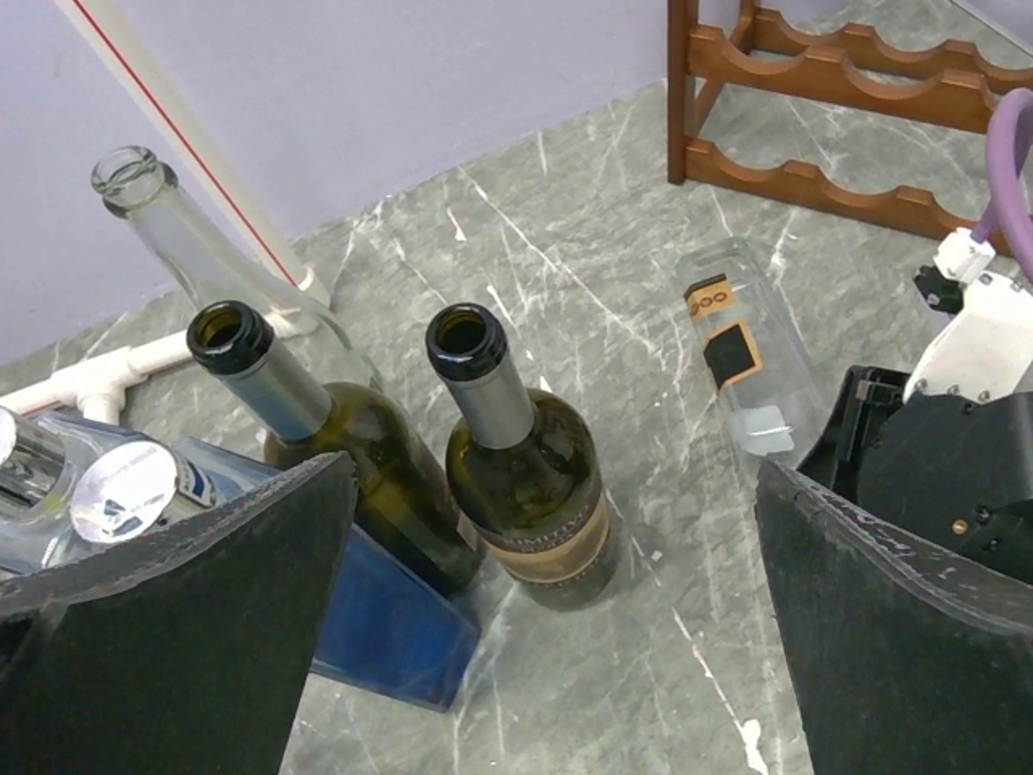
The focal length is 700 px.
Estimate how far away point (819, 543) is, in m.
0.11
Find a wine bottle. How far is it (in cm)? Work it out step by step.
Location: (525, 477)
Endpoints: (447, 473), (591, 437)
Span in the image = sqrt((591 - 447)^2 + (473 - 437)^2) = 148 px
Real span ≈ 7.1 cm
Depth = focal length * real span / span in the image = 700 * 7.1 / 148 = 33.6 cm
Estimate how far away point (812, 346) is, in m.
0.57
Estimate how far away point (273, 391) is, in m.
0.28
